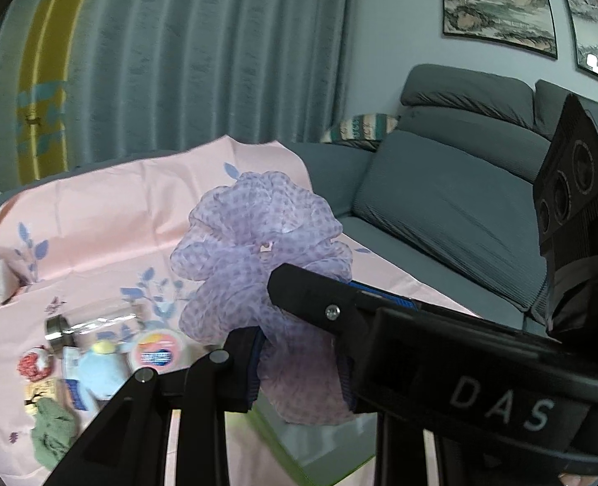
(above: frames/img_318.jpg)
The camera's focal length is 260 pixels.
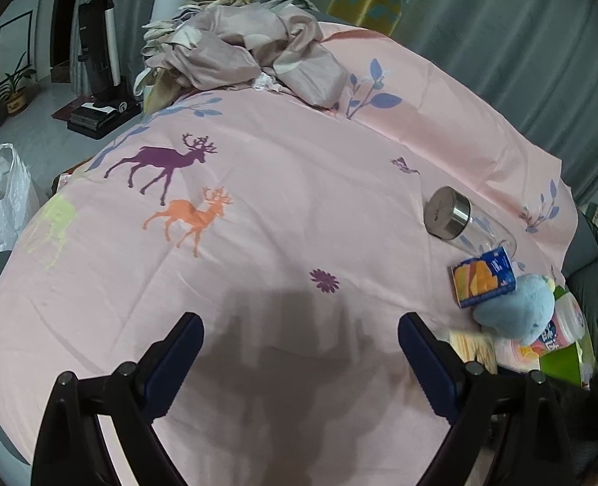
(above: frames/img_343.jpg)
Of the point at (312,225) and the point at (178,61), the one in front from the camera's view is the point at (312,225).
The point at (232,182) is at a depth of 246 millimeters.
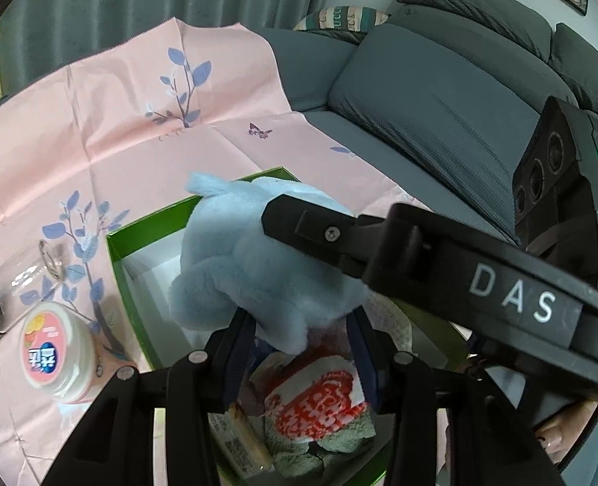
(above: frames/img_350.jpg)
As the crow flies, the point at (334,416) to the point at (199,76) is 561 millimeters.
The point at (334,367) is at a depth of 123 millimeters.
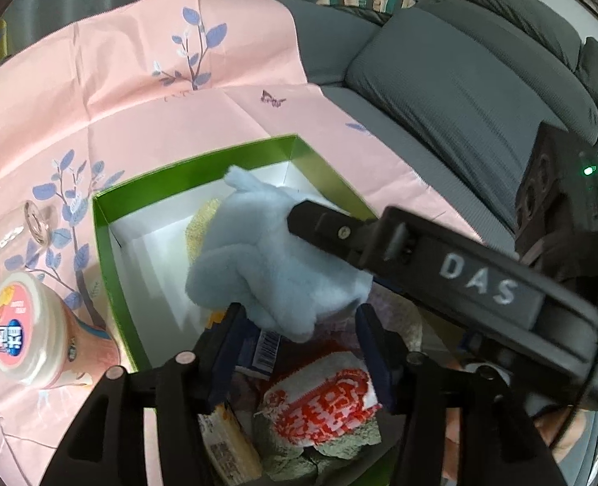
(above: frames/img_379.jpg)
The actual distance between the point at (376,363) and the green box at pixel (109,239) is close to 197 millimeters.
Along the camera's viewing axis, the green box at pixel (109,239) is 158 millimeters out.
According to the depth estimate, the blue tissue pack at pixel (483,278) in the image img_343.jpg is 220 millimeters from the camera.
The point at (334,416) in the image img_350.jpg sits 114 millimeters from the camera.
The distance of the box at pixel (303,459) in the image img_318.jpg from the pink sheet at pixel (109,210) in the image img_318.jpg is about 583 millimeters.
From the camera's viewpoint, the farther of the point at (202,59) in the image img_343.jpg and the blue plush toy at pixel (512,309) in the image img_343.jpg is the point at (202,59) in the image img_343.jpg.
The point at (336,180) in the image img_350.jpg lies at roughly 421 millimeters from the camera.
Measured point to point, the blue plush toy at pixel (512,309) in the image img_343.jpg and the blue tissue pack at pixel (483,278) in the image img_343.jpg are 50 millimeters apart.
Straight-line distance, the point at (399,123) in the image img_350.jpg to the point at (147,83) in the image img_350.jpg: 587 millimeters.
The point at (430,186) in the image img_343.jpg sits 402 millimeters from the camera.
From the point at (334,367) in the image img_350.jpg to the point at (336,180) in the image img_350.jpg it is 348 millimeters.
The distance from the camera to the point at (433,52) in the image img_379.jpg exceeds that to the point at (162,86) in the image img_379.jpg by 112 millimeters.
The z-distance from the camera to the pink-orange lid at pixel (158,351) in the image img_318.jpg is 186 millimeters.
